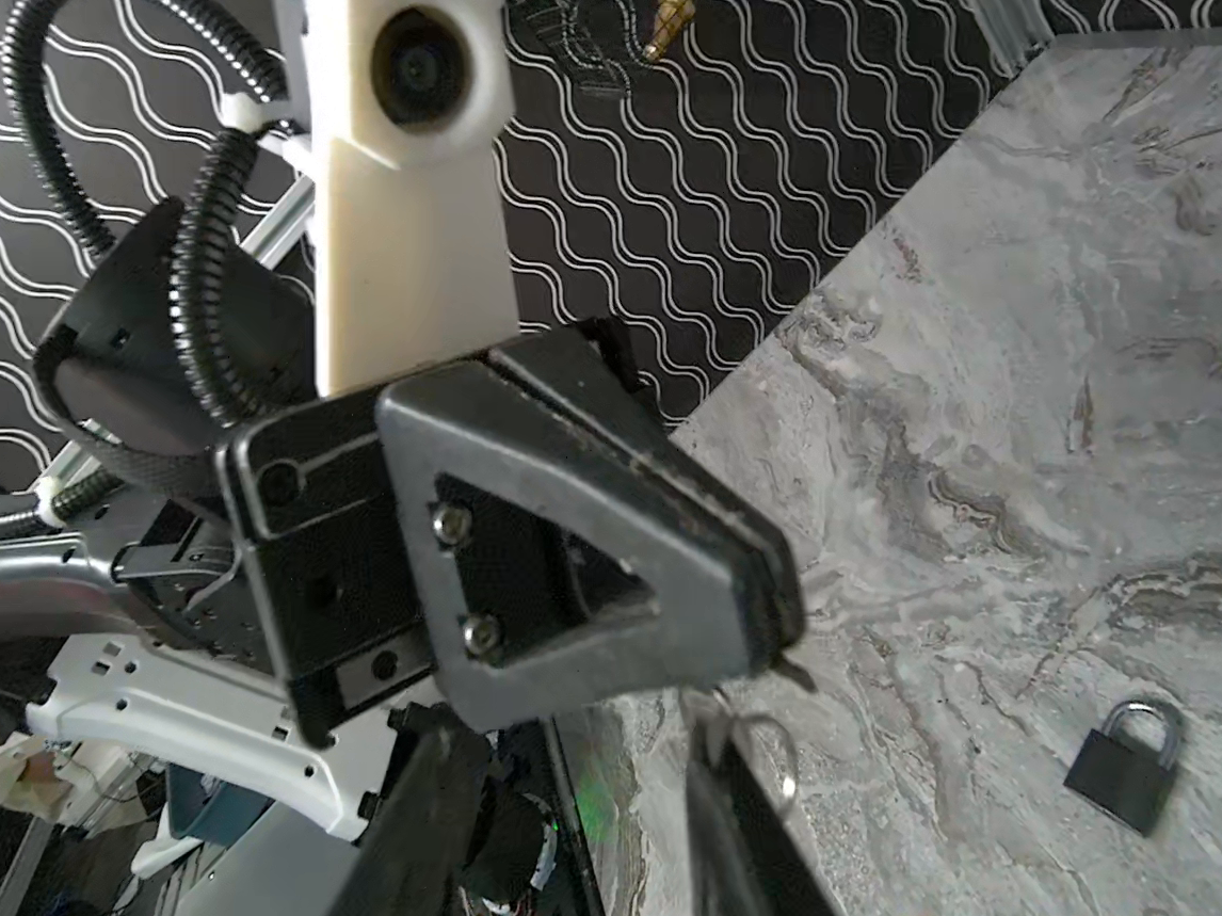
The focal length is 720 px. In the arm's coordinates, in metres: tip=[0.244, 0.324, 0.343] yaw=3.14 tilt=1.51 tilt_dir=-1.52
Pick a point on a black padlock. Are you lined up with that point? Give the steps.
Black padlock: pixel (1119, 772)
Going straight down, the gripper lands: below the picture
Error right in the picture: about 0.046 m
Error up in the picture: about 0.122 m
Picture right, in the arm's axes = (cos(yaw), sin(yaw)) = (cos(3.14), sin(3.14)) = (-1.000, 0.002)
Picture up, in the arm's axes = (-sin(yaw), cos(yaw)) = (-0.002, -1.000)
Move = error right * picture right + error up * picture up = 0.046 * (-1.000, 0.002) + 0.122 * (-0.002, -1.000) = (-0.046, -0.122) m
Goal = tip + move = (0.244, 0.324) + (-0.046, -0.122) = (0.198, 0.202) m
Length of the move = sqrt((-0.046)^2 + (-0.122)^2) = 0.130 m
Lined up (within 0.02 m)? 0.130 >= 0.02, so no
